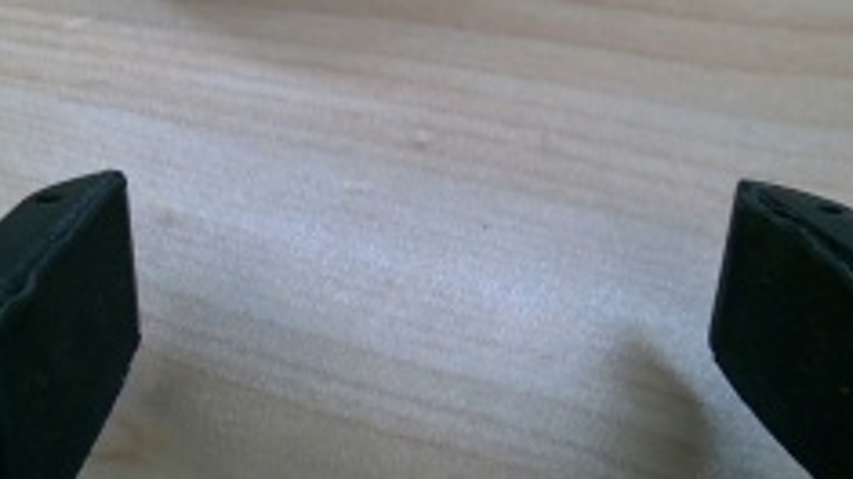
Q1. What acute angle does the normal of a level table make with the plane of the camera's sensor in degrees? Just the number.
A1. 64

